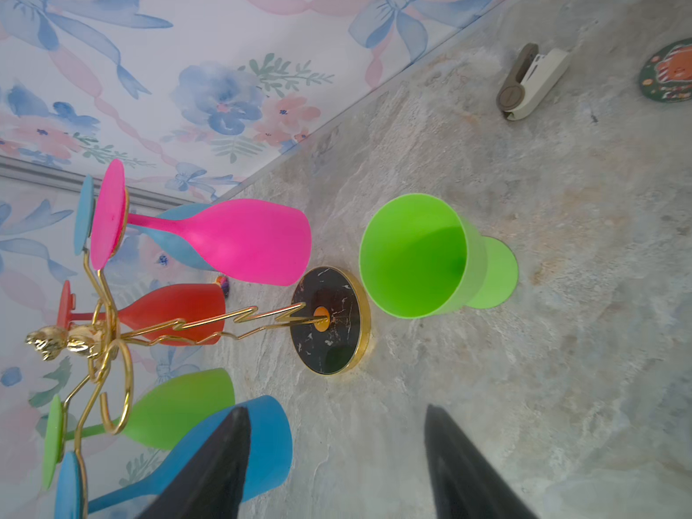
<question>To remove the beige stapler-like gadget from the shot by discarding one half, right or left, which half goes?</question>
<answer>right</answer>
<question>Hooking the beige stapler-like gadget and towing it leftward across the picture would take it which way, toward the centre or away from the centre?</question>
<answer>toward the centre</answer>
